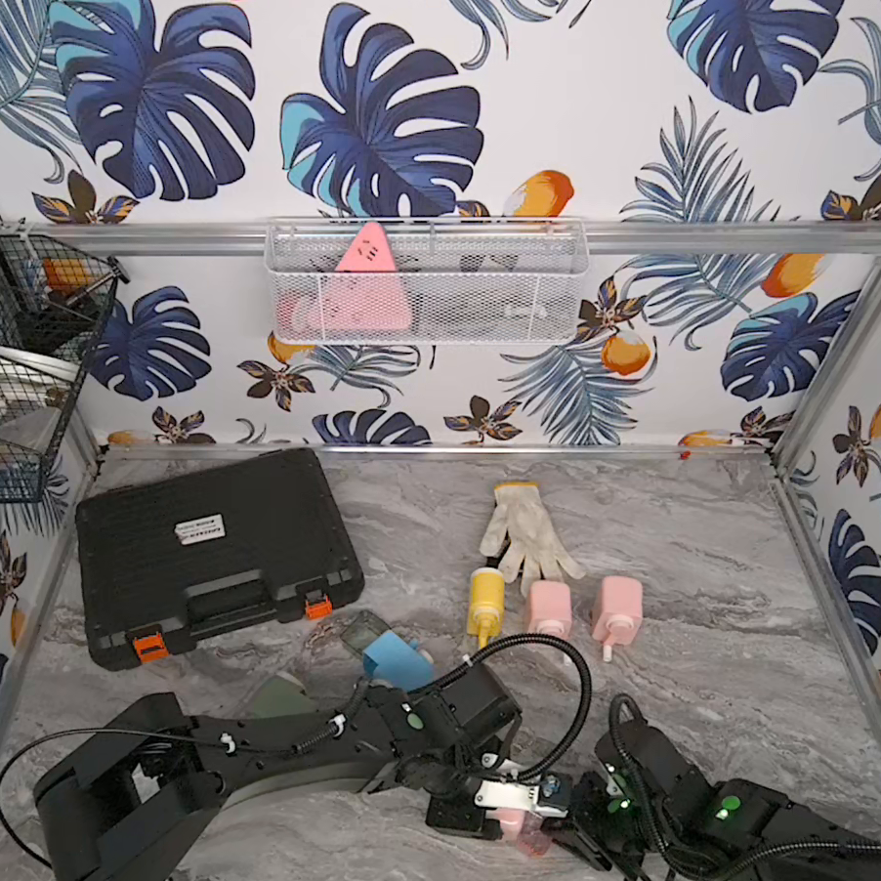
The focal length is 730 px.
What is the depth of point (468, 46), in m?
0.793
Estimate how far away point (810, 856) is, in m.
0.561
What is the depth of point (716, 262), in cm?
100.5
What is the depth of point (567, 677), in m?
0.979
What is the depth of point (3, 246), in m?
0.936
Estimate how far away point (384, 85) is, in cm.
82.0
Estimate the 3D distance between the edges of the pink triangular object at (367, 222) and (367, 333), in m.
0.136
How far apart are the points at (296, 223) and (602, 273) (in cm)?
42.8
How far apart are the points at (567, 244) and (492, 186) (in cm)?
12.3
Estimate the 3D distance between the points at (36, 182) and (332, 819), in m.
0.863
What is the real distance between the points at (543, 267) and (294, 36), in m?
0.398
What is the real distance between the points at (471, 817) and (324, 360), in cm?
72.2
